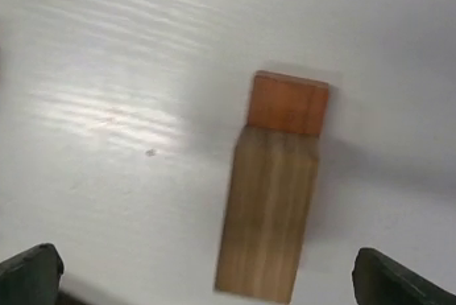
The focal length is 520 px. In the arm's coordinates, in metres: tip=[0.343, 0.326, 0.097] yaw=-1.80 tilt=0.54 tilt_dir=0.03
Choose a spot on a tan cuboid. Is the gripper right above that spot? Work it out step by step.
Tan cuboid: at (268, 213)
Where the gripper would land: (225, 208)
Error right in the picture ≈ 0.016 m
Error up in the picture ≈ 0.000 m
Picture right, in the arm's axes = (cos(yaw), sin(yaw)) = (cos(-1.80), sin(-1.80)) = (-0.227, -0.974)
Picture up, in the arm's axes = (-sin(yaw), cos(yaw)) = (0.974, -0.227)
Move = error right × picture right + error up × picture up = 0.016 × (-0.227, -0.974) + 0.000 × (0.974, -0.227) = (-0.004, -0.016) m
Target = tip + move = (0.343, 0.326) + (-0.004, -0.016) = (0.339, 0.310) m
Distance to move = √((-0.004)² + (-0.016)²) = 0.016 m
Lined up (within 0.02 m)? 0.016 < 0.02, so yes
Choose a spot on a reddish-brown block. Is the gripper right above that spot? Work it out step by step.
Reddish-brown block: at (290, 102)
Where the gripper would land: (225, 208)
Error right in the picture ≈ 0.021 m
Error up in the picture ≈ 0.034 m
Picture right, in the arm's axes = (cos(yaw), sin(yaw)) = (cos(-1.80), sin(-1.80)) = (-0.227, -0.974)
Picture up, in the arm's axes = (-sin(yaw), cos(yaw)) = (0.974, -0.227)
Move = error right × picture right + error up × picture up = 0.021 × (-0.227, -0.974) + 0.034 × (0.974, -0.227) = (0.028, -0.028) m
Target = tip + move = (0.343, 0.326) + (0.028, -0.028) = (0.371, 0.298) m
Distance to move = √(0.028² + (-0.028)²) = 0.040 m
Lined up (within 0.02 m)? 0.040 ≥ 0.02, so no
